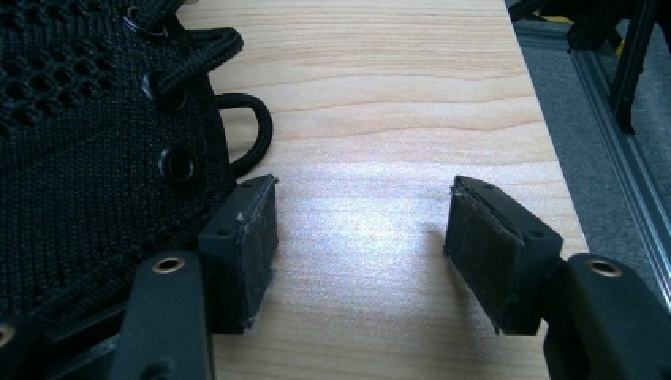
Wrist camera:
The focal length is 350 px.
| the metal rail at (625, 159) camera range | 101.0 cm |
| the surface at (496, 124) distance from viewpoint | 14.4 cm |
| shallower of the surface at (440, 21) and the surface at (568, 97) | the surface at (440, 21) |
